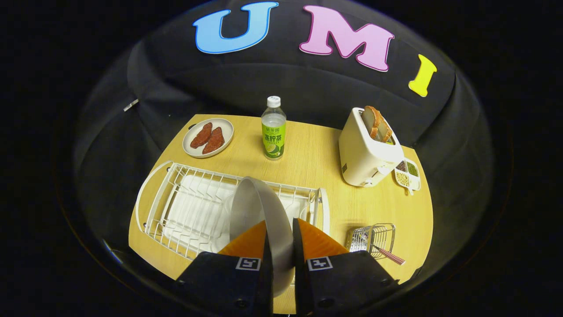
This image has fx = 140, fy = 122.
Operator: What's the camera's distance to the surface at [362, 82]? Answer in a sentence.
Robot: Along the camera's viewing axis, the surface at [362, 82] is 404 millimetres out.
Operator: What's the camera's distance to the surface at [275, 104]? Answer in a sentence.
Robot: Along the camera's viewing axis, the surface at [275, 104] is 285 millimetres out.
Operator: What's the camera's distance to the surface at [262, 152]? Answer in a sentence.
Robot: Along the camera's viewing axis, the surface at [262, 152] is 456 millimetres out.
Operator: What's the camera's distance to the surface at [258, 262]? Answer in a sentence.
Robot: Along the camera's viewing axis, the surface at [258, 262] is 64 millimetres out.
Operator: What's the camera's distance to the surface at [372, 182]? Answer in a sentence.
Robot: Along the camera's viewing axis, the surface at [372, 182] is 362 millimetres out.
